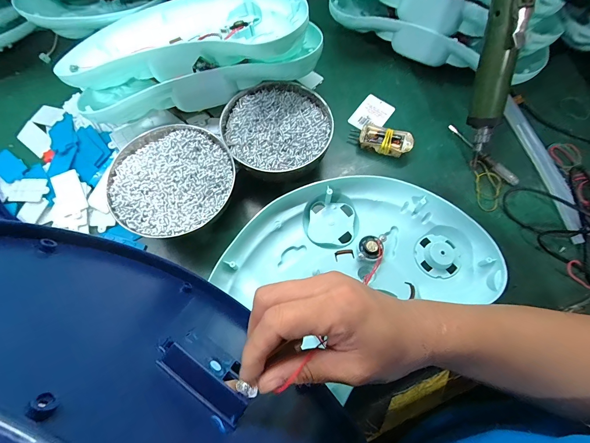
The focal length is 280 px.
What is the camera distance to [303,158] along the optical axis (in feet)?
1.219

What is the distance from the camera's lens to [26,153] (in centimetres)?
42.5

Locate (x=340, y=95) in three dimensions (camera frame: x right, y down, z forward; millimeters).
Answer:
(75, -208, 471)

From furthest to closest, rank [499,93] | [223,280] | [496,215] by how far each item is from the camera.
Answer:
1. [496,215]
2. [499,93]
3. [223,280]

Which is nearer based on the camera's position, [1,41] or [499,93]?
[499,93]

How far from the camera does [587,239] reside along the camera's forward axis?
1.186 feet

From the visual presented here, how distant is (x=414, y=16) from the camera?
402 mm

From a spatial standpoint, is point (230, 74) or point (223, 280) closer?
point (223, 280)

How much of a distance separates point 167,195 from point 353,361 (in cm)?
27.9

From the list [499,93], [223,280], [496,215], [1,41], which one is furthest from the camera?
[1,41]

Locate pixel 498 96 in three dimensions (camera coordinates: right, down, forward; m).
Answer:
(0.257, -0.158, 0.360)

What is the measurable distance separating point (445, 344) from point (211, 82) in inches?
15.05

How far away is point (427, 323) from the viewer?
19.9 centimetres

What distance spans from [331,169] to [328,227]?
0.112m

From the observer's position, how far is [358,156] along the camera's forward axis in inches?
17.24

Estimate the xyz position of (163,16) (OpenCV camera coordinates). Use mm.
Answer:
(-213, -332, 460)

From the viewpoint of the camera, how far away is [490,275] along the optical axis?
31.2 cm

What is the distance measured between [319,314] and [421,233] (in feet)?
0.788

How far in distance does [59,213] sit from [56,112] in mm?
172

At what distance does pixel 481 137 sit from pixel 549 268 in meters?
0.193

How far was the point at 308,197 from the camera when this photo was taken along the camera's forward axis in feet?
1.162

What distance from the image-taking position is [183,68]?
360 millimetres
